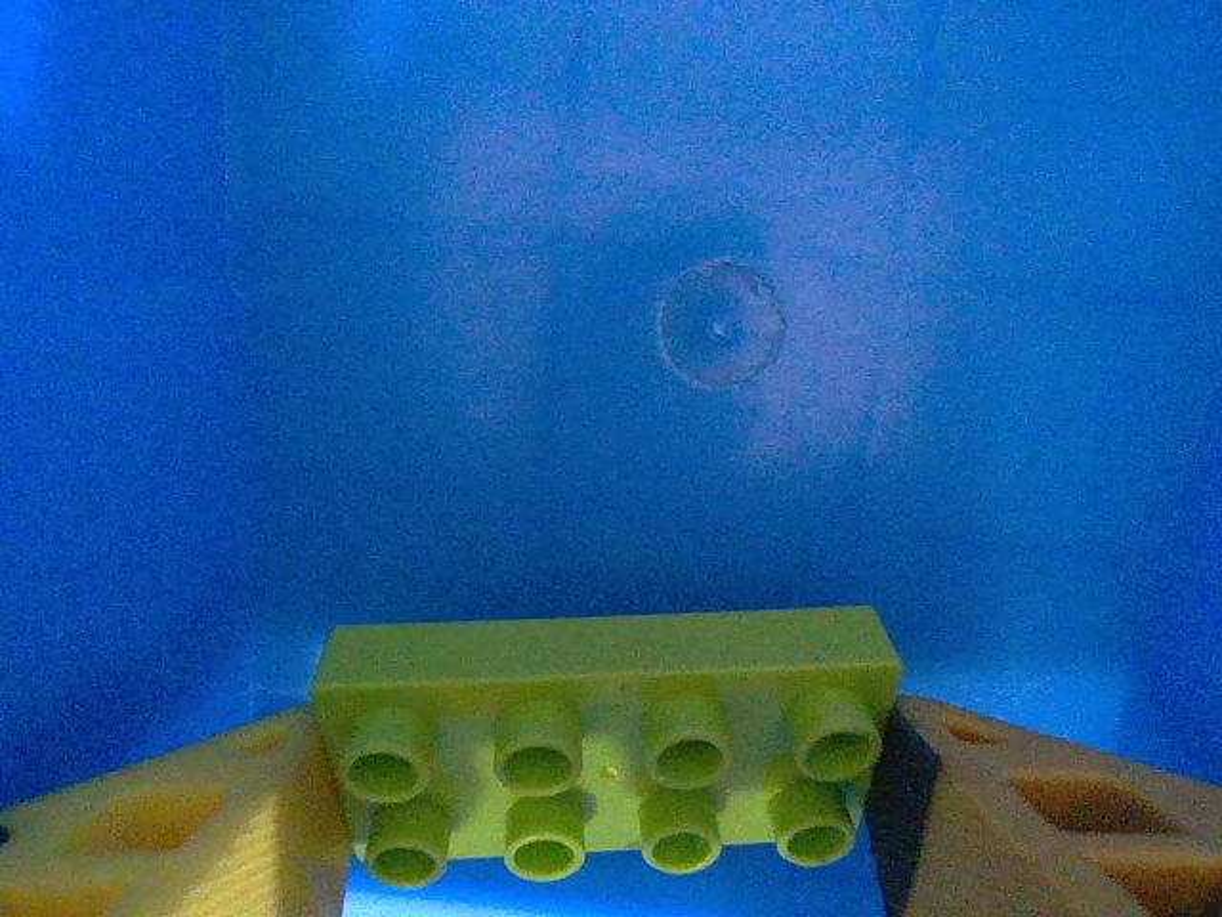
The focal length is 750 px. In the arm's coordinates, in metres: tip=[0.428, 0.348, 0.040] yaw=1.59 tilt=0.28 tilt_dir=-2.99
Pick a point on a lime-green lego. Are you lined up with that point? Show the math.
Lime-green lego: at (608, 669)
Where the gripper would land: (614, 744)
Offset right in the picture ≈ 0.000 m
Offset up in the picture ≈ 0.015 m
Picture right, in the arm's axes = (cos(yaw), sin(yaw)) = (cos(1.59), sin(1.59)) = (-0.019, 1.000)
Picture up, in the arm's axes = (-sin(yaw), cos(yaw)) = (-1.000, -0.019)
Move = offset right · picture right + offset up · picture up = 0.000 · (-0.019, 1.000) + 0.015 · (-1.000, -0.019) = (-0.015, 0.000) m
Goal = tip + move = (0.428, 0.348) + (-0.015, 0.000) = (0.413, 0.348) m
Length of the move = √((-0.015)² + 0.000²) = 0.015 m
Lined up (within 0.02 m)? 0.015 < 0.02, so yes
